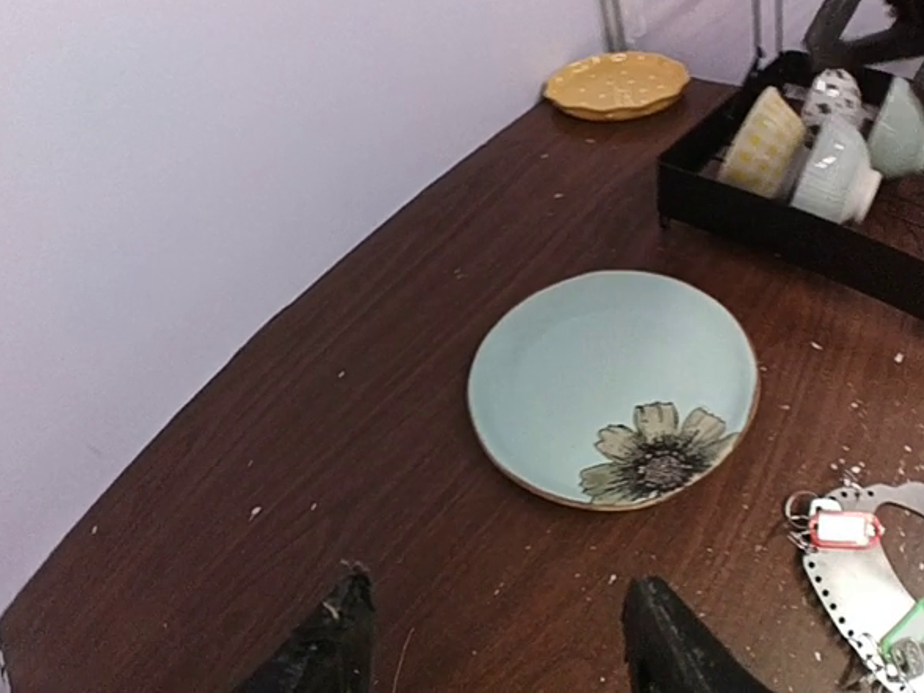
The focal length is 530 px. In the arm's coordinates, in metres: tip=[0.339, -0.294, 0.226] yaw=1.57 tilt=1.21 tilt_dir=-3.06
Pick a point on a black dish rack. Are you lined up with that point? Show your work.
Black dish rack: pixel (904, 269)
Going straight down, the gripper lands at: (594, 686)
Gap right in the image ≈ 0.254 m
Gap up in the image ≈ 0.207 m
Image right, in the arm's axes = (cos(yaw), sin(yaw)) = (cos(1.57), sin(1.57)) = (0.001, 1.000)
Image up, in the arm's axes = (-sin(yaw), cos(yaw)) = (-1.000, 0.001)
Move = gap right × image right + gap up × image up = 0.254 × (0.001, 1.000) + 0.207 × (-1.000, 0.001) = (-0.207, 0.254) m
Target = tip + move = (0.339, -0.294) + (-0.207, 0.254) = (0.132, -0.040) m
Length of the move = √((-0.207)² + 0.254²) = 0.328 m
Lined up (within 0.02 m)? 0.328 ≥ 0.02, so no
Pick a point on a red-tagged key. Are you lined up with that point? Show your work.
Red-tagged key: pixel (833, 528)
Going straight down, the gripper lands at: (594, 686)
Gap right in the image ≈ 0.150 m
Gap up in the image ≈ 0.065 m
Image right, in the arm's axes = (cos(yaw), sin(yaw)) = (cos(1.57), sin(1.57)) = (0.001, 1.000)
Image up, in the arm's axes = (-sin(yaw), cos(yaw)) = (-1.000, 0.001)
Move = gap right × image right + gap up × image up = 0.150 × (0.001, 1.000) + 0.065 × (-1.000, 0.001) = (-0.065, 0.150) m
Target = tip + move = (0.339, -0.294) + (-0.065, 0.150) = (0.274, -0.144) m
Length of the move = √((-0.065)² + 0.150²) = 0.163 m
Lined up (within 0.02 m)? 0.163 ≥ 0.02, so no
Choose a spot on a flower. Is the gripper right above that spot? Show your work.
Flower: pixel (659, 458)
Going straight down, the gripper lands at: (594, 686)
Gap right in the image ≈ 0.053 m
Gap up in the image ≈ 0.134 m
Image right, in the arm's axes = (cos(yaw), sin(yaw)) = (cos(1.57), sin(1.57)) = (0.001, 1.000)
Image up, in the arm's axes = (-sin(yaw), cos(yaw)) = (-1.000, 0.001)
Move = gap right × image right + gap up × image up = 0.053 × (0.001, 1.000) + 0.134 × (-1.000, 0.001) = (-0.134, 0.053) m
Target = tip + move = (0.339, -0.294) + (-0.134, 0.053) = (0.205, -0.241) m
Length of the move = √((-0.134)² + 0.053²) = 0.144 m
Lined up (within 0.02 m)? 0.144 ≥ 0.02, so no
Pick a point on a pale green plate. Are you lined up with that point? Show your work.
Pale green plate: pixel (613, 387)
Going straight down, the gripper lands at: (594, 686)
Gap right in the image ≈ 0.031 m
Gap up in the image ≈ 0.194 m
Image right, in the arm's axes = (cos(yaw), sin(yaw)) = (cos(1.57), sin(1.57)) = (0.001, 1.000)
Image up, in the arm's axes = (-sin(yaw), cos(yaw)) = (-1.000, 0.001)
Move = gap right × image right + gap up × image up = 0.031 × (0.001, 1.000) + 0.194 × (-1.000, 0.001) = (-0.194, 0.031) m
Target = tip + move = (0.339, -0.294) + (-0.194, 0.031) = (0.145, -0.263) m
Length of the move = √((-0.194)² + 0.031²) = 0.196 m
Lined up (within 0.02 m)? 0.196 ≥ 0.02, so no
